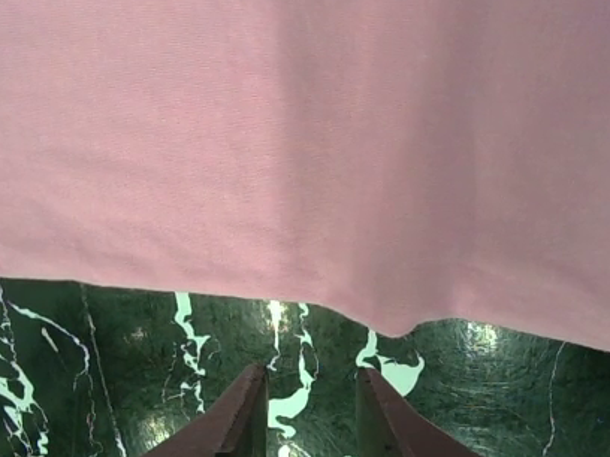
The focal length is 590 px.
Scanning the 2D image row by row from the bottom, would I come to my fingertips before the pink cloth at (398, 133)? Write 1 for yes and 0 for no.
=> 1
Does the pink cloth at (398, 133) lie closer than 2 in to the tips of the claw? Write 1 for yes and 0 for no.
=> 0
